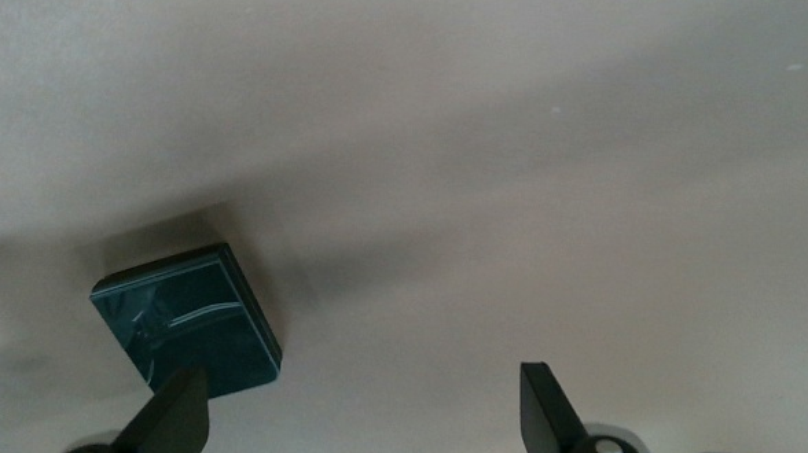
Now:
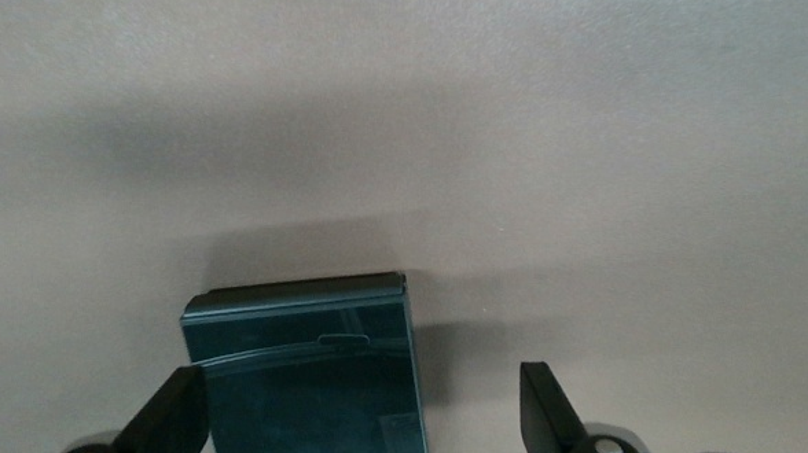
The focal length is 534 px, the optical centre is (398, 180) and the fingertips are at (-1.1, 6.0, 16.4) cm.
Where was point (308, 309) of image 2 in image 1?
[166, 276]
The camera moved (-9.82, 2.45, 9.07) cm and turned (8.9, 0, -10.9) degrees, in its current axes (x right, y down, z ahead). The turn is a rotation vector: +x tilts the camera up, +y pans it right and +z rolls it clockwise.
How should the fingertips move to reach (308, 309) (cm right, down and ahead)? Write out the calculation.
Same point in image 1: (166, 276)
Lens distortion: small
Corrected for the turn = (166, 276) rotated by (-8.9, 0, 10.9) degrees = (136, 316)
Disparity in x = 136 - 308 = -172 px
Pixels from centre = 136 - 398 = -262 px
Depth = (focal length · move right - pixels from centre · move ahead) / disparity = (534 · (-9.82) - (-262) · 9.07) / (-172) = (-5243.88 - (-2376.34)) / (-172) = -2867.54 / (-172) = 16.7 cm
Right of the camera = (x - centre x) · depth / focal length = (308 - 398) · 16.7 / 534 = -2.8 cm
Down from the camera = (y - centre y) · depth / focal length = (309 - 180) · 16.7 / 534 = 4.0 cm
Offset = (right, down, depth) - fingertips = (-2.8, 4.0, 16.7) - (-1.1, 6.0, 16.4) = (-1.7, -2.0, 0.3) cm
If I closed now, would that point be between the fingertips? no
